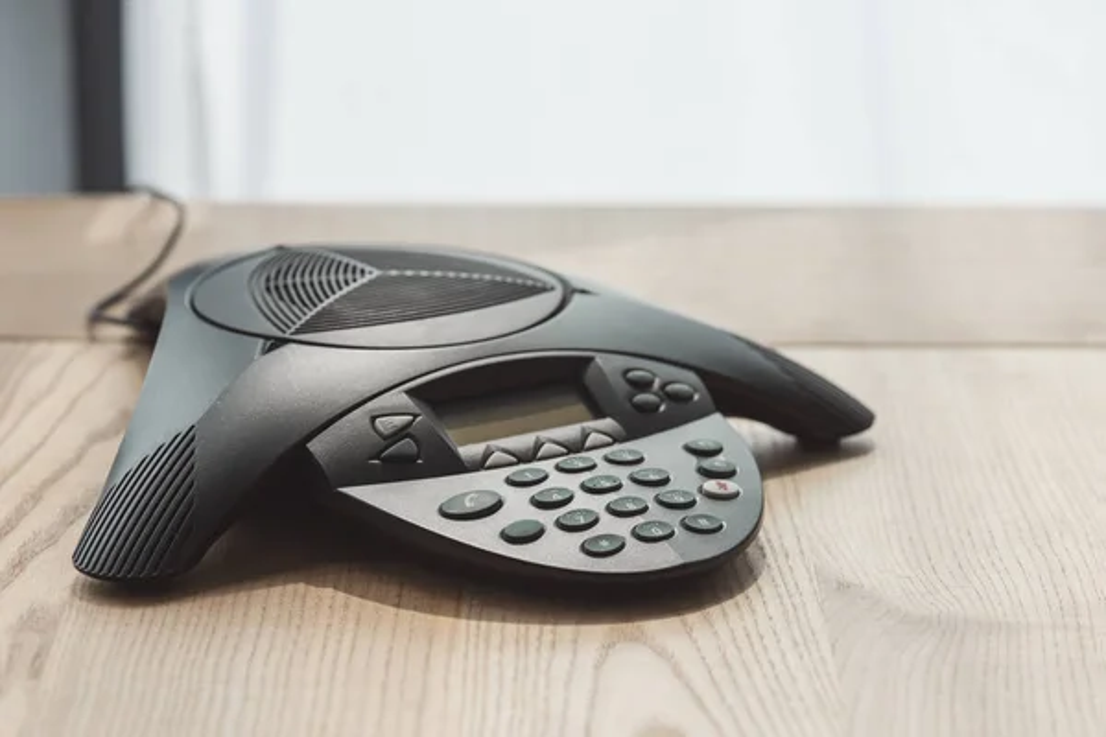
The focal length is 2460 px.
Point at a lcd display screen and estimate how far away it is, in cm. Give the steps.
Location: (513, 413)
Edge pixels: (443, 422), (588, 404)
Apparent size = sqrt((588 - 443)^2 + (422 - 404)^2) = 146 px
Actual size: about 5.3 cm
Distance from the camera = focal length * actual size / apparent size = 2460 * 5.3 / 146 = 89.3 cm
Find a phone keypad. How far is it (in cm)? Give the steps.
Location: (616, 511)
Edge pixels: (443, 514), (753, 478)
Apparent size = sqrt((753 - 443)^2 + (514 - 478)^2) = 312 px
Actual size: about 10.6 cm
Distance from the camera = focal length * actual size / apparent size = 2460 * 10.6 / 312 = 83.6 cm
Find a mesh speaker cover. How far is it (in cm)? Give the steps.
Location: (375, 295)
Edge pixels: (194, 295), (559, 295)
Apparent size = 559 - 194 = 365 px
Actual size: about 14.1 cm
Distance from the camera = focal length * actual size / apparent size = 2460 * 14.1 / 365 = 95.0 cm
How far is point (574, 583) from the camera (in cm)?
80.7
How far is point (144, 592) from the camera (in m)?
0.82
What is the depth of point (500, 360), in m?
0.90
